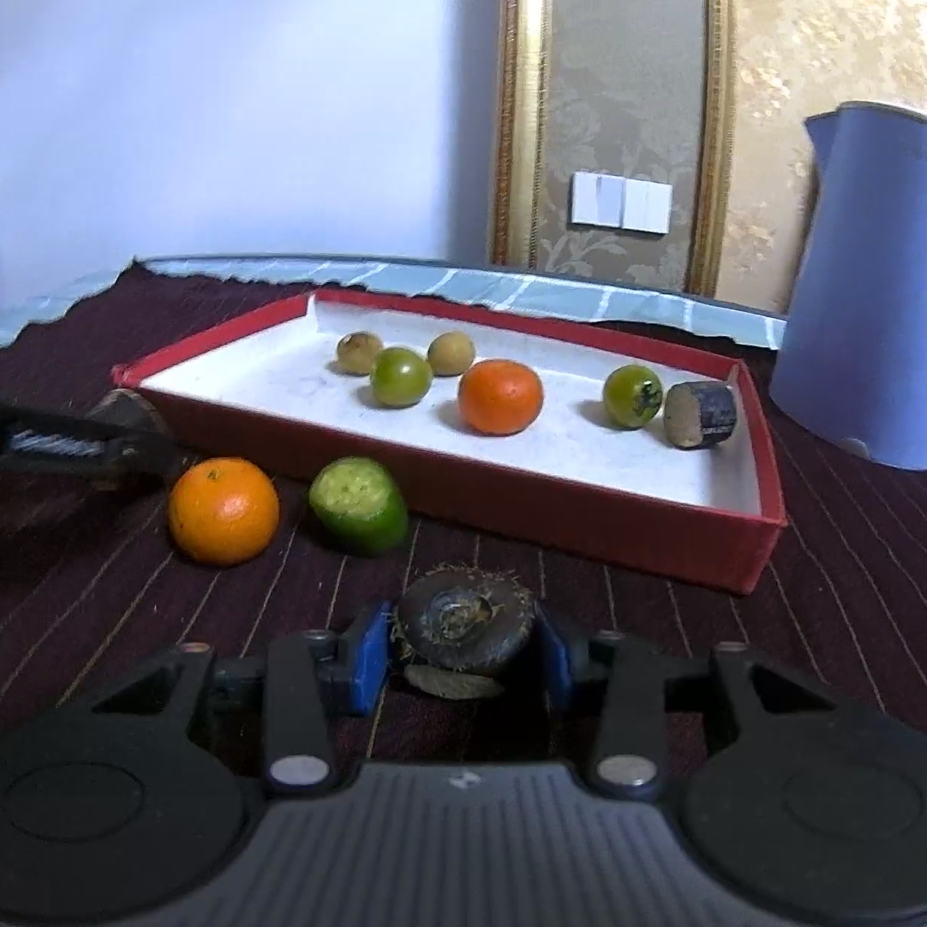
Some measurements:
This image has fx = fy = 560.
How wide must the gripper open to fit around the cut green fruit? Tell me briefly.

About 3.0cm.

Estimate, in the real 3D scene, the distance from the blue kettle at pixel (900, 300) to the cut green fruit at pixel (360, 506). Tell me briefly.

Best guess: 32.4cm.

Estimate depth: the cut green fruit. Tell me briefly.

Looks like 19.1cm.

